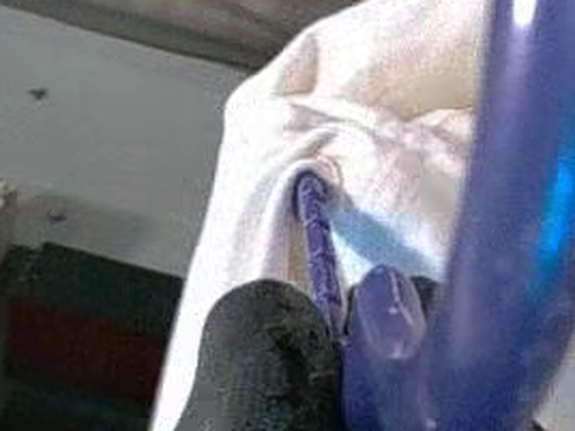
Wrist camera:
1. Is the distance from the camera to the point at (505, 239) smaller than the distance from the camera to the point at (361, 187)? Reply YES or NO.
YES.
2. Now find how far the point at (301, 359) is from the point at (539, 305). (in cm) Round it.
About 2 centimeters.
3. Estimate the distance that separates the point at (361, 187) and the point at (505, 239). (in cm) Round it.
About 7 centimeters.
